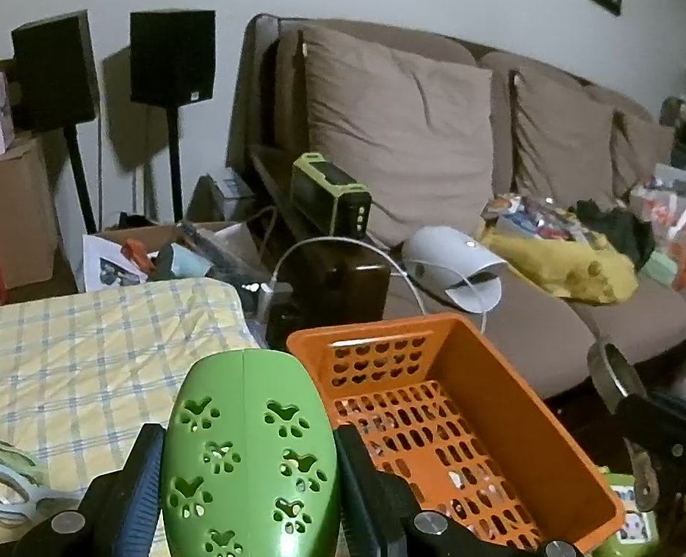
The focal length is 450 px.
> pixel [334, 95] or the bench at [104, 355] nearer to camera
bench at [104, 355]
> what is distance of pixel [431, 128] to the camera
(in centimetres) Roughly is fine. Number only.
105
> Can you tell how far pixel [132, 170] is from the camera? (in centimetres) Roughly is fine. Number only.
109
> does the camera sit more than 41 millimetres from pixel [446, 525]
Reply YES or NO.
YES
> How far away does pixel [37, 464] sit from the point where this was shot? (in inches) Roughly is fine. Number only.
10
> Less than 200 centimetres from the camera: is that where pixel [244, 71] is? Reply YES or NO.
YES
